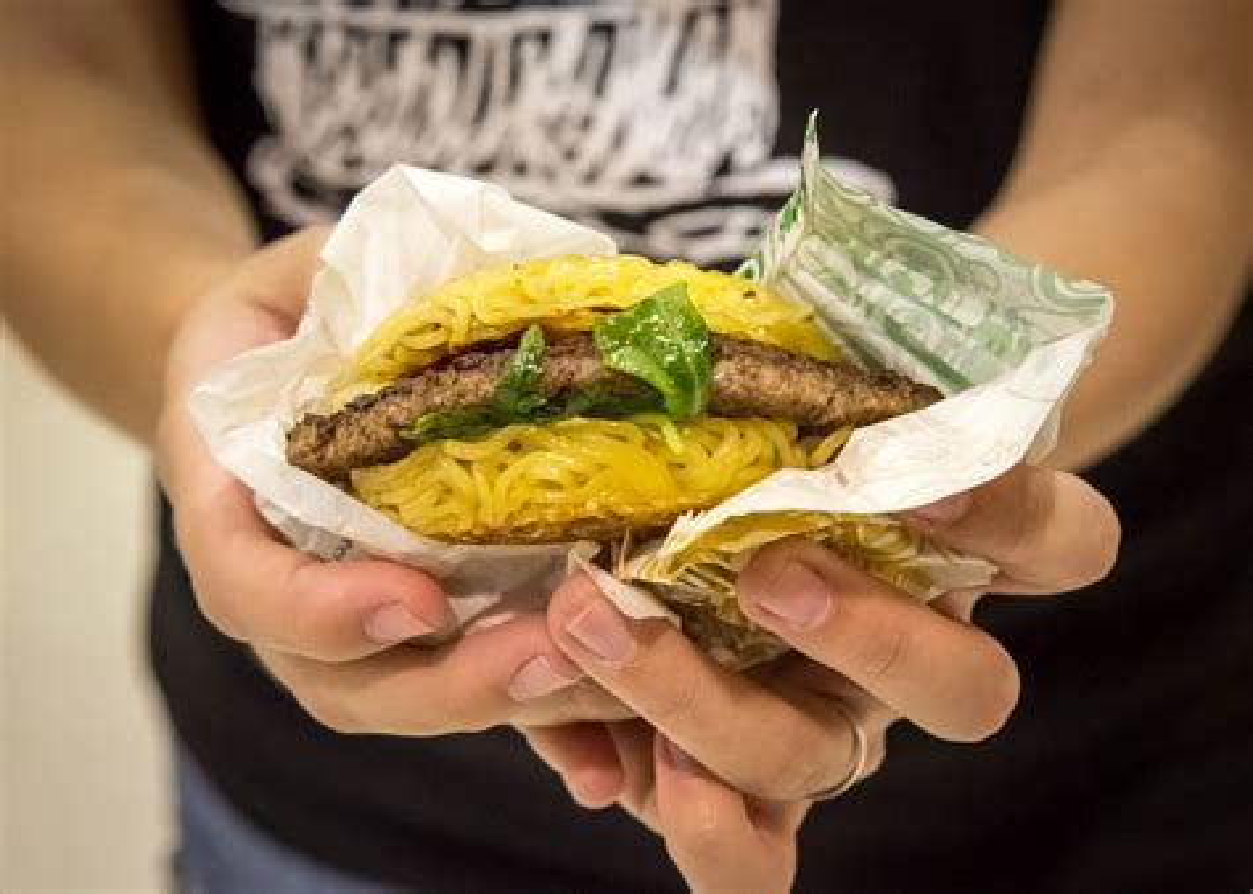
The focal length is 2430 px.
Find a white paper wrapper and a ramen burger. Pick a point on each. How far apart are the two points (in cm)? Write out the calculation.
White paper wrapper: pixel (802, 260), depth: about 48.3 cm
Ramen burger: pixel (588, 403), depth: about 46.1 cm
Gap across the image: about 5.1 cm
Depth gap = 48.3 - 46.1 = 2.2 cm
Straight-line distance = sqrt(gap across the image^2 + depth gap^2) = sqrt(5.1^2 + 2.2^2) = 5.6 cm
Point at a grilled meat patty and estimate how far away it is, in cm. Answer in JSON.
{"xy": [585, 371], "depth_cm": 45.5}
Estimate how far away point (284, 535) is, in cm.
51.6
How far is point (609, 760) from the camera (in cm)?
52.6
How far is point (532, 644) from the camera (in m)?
0.479
